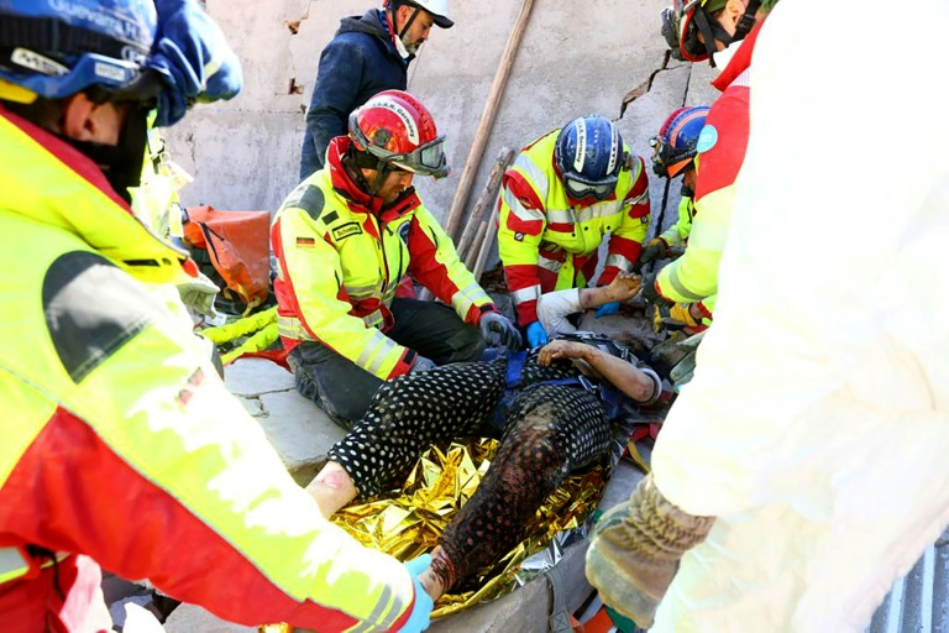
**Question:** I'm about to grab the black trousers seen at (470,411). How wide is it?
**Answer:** I'd put it at 1.6 ft.

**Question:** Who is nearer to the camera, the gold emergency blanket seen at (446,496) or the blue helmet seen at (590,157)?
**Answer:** The gold emergency blanket sits closer.

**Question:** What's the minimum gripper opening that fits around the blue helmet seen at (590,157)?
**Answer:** Roughly 0.8 ft.

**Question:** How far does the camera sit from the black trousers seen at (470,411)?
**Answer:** Roughly 7.6 ft.

